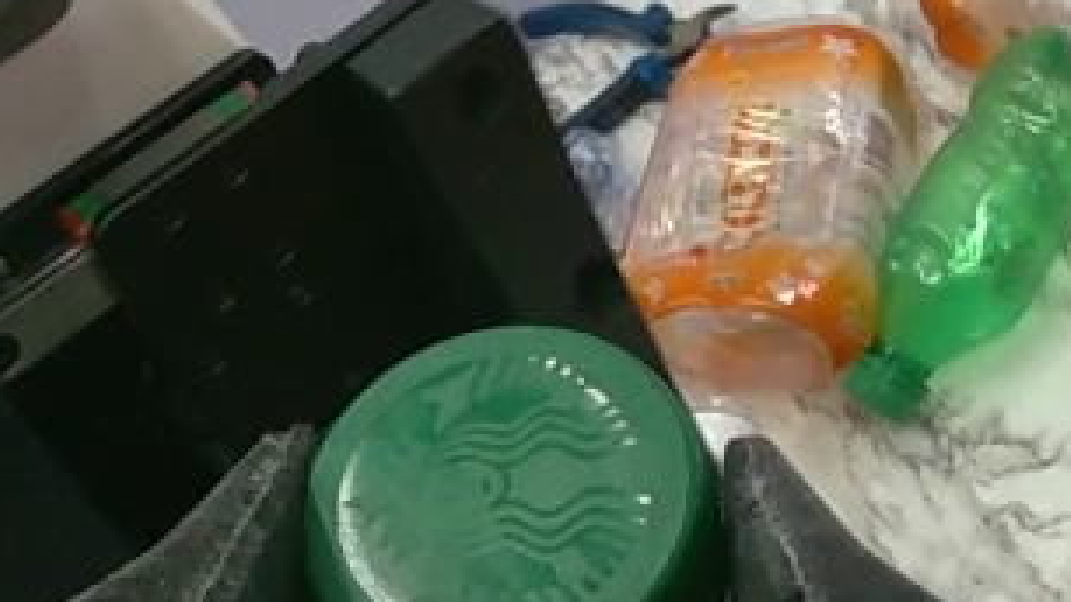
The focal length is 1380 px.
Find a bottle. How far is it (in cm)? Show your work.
Position in the image: (978, 239)
Opposite edges: (917, 187), (1047, 268)
Apparent size = sqrt((1047 - 917)^2 + (268 - 187)^2) = 153 px
True size ≈ 5.9 cm
Depth = focal length * true size / apparent size = 1380 * 5.9 / 153 = 53.2 cm
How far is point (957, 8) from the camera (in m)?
0.57
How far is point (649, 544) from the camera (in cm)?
12.0
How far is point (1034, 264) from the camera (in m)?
0.52
